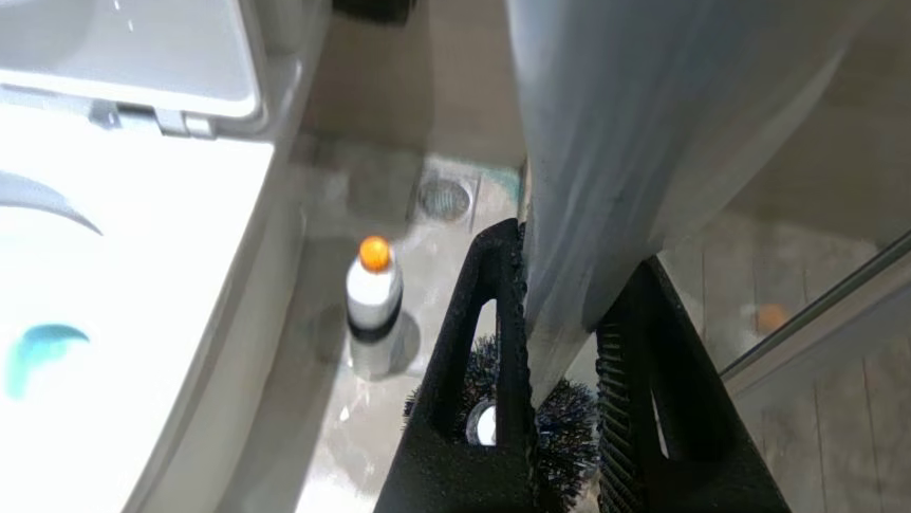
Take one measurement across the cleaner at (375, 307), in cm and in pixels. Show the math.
Real span ≈ 6.1 cm
Edge pixels: (347, 307), (401, 307)
Span in pixels = 401 - 347 = 54 px
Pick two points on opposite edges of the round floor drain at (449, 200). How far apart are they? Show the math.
Real span ≈ 8.0 cm
Edge pixels: (417, 200), (469, 200)
Span in pixels = 469 - 417 = 52 px
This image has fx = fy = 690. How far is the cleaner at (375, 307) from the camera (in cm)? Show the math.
Distance = focal length · real span / span in pixels = 690 · 6.1 / 54 = 77.9 cm
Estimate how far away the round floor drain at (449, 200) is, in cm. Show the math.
Distance = focal length · real span / span in pixels = 690 · 8.0 / 52 = 106.2 cm
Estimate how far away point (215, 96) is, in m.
0.52
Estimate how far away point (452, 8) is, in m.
0.82
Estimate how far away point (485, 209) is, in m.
1.06
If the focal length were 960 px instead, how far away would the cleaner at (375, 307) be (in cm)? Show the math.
Distance = focal length · real span / span in pixels = 960 · 6.1 / 54 = 108.4 cm
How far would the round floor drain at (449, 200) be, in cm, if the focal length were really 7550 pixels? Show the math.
Distance = focal length · real span / span in pixels = 7550 · 8.0 / 52 = 1161.5 cm
